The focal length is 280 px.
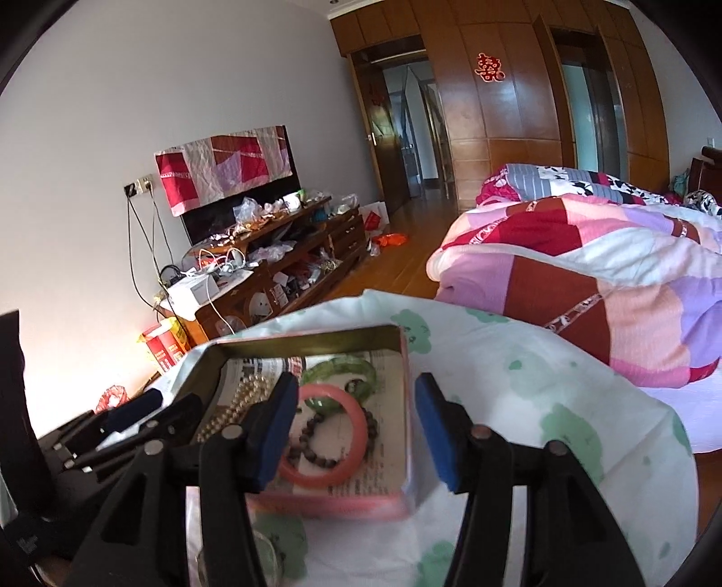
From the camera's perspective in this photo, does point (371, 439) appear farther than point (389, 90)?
No

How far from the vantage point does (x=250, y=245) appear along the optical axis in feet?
4.333

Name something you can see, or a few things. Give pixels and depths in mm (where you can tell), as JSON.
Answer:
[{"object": "pearl necklace", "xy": [239, 401]}, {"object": "dark bead bracelet", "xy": [325, 433]}, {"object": "green bangle", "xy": [336, 368]}, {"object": "pink tin box", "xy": [404, 361], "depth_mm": 195}, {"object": "pink bangle", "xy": [351, 424]}]

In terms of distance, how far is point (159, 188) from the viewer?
1.089 metres

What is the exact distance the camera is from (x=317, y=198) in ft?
5.200

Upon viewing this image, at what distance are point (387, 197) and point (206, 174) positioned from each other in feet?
7.354

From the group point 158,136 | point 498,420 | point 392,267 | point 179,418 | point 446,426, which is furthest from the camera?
point 392,267

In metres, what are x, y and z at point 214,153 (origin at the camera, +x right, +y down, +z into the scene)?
(-0.744, -0.827, 1.183)

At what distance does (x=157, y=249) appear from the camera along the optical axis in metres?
1.150

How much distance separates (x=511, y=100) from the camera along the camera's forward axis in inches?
68.08

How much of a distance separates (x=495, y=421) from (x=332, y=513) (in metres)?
0.127

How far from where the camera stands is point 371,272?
6.188ft

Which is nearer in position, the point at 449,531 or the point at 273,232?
the point at 449,531

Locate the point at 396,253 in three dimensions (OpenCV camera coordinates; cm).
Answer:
(33.6, -41.9, 208.2)

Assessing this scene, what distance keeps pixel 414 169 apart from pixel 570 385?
416.9cm

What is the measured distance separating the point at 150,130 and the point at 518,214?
1724 millimetres

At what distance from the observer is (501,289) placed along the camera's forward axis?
386mm

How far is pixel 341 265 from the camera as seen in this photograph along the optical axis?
1.827 meters
